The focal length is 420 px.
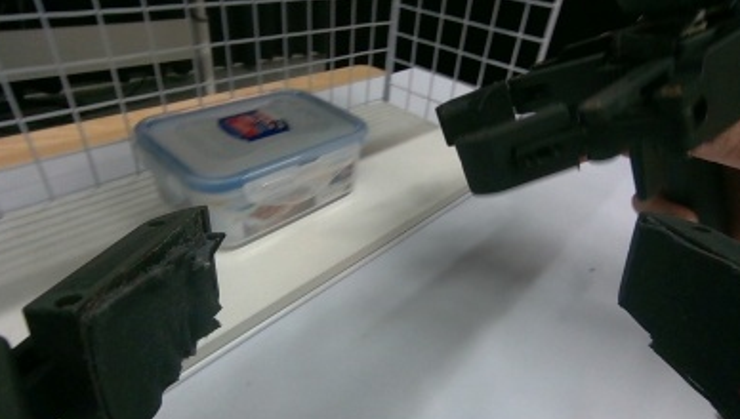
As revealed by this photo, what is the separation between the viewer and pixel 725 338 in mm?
69

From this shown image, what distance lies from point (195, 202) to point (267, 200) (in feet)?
0.122

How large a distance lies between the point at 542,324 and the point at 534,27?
47.6cm

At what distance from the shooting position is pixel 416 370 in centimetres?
20.4

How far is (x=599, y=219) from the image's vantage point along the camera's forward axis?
1.074ft

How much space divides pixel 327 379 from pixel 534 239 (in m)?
0.184

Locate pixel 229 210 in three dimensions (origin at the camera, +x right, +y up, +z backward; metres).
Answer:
(-0.073, -0.001, -0.219)

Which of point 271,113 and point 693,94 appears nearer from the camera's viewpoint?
point 693,94

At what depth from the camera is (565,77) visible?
0.666 feet

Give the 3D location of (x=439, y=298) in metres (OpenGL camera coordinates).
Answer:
(0.041, -0.053, -0.244)

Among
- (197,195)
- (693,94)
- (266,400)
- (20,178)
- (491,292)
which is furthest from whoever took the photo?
(20,178)

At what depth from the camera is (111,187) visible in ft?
0.913

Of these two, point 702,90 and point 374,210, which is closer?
point 702,90

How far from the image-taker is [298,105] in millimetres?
286

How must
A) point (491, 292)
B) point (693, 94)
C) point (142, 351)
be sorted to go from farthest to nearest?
point (491, 292) > point (693, 94) > point (142, 351)

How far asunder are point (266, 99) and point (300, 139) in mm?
63

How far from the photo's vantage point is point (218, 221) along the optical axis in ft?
0.736

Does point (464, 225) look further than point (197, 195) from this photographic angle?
Yes

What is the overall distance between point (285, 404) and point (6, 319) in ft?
0.434

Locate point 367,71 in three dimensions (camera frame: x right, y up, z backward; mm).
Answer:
(-4, 193, -578)

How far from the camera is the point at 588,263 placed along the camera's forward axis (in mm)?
281

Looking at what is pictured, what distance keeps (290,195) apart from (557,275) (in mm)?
179

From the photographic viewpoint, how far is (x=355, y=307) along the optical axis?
9.16 inches
